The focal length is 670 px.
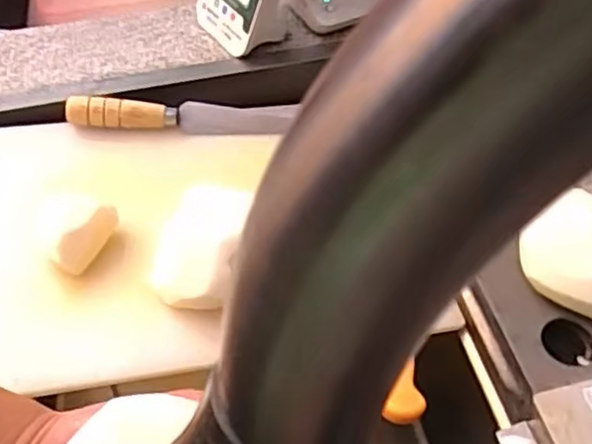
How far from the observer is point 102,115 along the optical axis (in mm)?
589

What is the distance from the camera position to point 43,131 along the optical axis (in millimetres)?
593

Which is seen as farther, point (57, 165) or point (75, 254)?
point (57, 165)

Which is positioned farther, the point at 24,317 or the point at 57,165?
the point at 57,165

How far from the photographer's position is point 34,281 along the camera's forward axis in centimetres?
48.7

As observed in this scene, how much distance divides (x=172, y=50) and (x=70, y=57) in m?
0.099

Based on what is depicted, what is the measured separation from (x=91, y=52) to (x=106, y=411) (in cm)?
42.1

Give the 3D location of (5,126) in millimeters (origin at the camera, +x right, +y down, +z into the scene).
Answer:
(-262, -86, 590)

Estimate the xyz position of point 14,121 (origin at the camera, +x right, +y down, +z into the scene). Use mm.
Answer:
(-255, -91, 592)

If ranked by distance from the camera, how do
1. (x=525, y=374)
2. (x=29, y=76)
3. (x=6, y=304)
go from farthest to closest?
1. (x=29, y=76)
2. (x=6, y=304)
3. (x=525, y=374)

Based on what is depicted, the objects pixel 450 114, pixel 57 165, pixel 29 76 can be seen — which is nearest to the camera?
pixel 450 114

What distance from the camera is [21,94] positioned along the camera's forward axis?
1.993 feet

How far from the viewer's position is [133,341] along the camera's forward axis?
466 mm

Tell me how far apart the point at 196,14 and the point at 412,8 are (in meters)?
0.644

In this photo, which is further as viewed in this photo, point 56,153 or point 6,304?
point 56,153

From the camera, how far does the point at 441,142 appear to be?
68 millimetres

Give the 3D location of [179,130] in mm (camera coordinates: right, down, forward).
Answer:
(-109, -85, 613)

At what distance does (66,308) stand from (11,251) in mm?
64

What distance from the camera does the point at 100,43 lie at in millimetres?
653

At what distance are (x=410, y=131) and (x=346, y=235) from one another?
16 mm

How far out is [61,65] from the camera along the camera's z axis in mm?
638

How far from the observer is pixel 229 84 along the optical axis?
2.023 ft

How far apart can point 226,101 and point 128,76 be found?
97 mm
